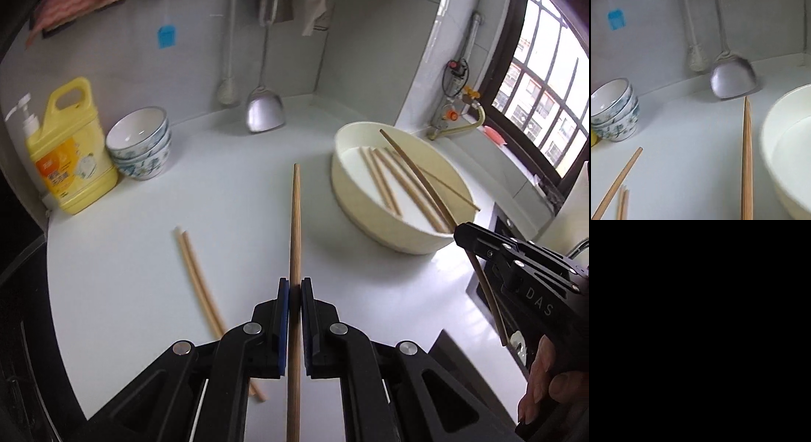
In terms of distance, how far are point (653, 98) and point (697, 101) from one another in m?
0.109

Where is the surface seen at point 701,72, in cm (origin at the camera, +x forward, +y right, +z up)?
(58.0, 0.0, 9.0)

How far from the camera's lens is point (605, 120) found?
0.453m

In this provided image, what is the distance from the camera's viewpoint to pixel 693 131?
0.469 metres

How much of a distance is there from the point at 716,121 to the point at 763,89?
0.148 meters

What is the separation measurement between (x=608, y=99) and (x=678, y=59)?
17.8cm

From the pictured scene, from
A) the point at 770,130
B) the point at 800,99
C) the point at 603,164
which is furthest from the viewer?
the point at 603,164

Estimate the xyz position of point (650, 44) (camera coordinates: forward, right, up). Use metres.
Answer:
(0.526, -0.115, 0.150)

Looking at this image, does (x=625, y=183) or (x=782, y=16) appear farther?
(x=782, y=16)

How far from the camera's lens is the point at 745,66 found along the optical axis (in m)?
0.506

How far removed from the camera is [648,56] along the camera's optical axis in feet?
1.764

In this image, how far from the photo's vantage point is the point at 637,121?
55.5 cm

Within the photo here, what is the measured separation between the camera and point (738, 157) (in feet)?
1.255

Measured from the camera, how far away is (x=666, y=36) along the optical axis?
525mm

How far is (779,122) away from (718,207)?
0.153 meters

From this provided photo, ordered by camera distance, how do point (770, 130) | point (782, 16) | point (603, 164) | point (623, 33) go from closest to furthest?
1. point (770, 130)
2. point (603, 164)
3. point (623, 33)
4. point (782, 16)

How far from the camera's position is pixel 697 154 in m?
0.410

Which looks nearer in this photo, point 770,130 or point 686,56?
point 770,130

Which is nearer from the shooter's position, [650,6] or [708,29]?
[650,6]

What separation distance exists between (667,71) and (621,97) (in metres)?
0.148

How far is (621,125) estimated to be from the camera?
1.541 feet

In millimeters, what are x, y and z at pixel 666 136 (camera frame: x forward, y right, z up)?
(475, -67, -51)

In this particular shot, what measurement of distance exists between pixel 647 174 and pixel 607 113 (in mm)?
144
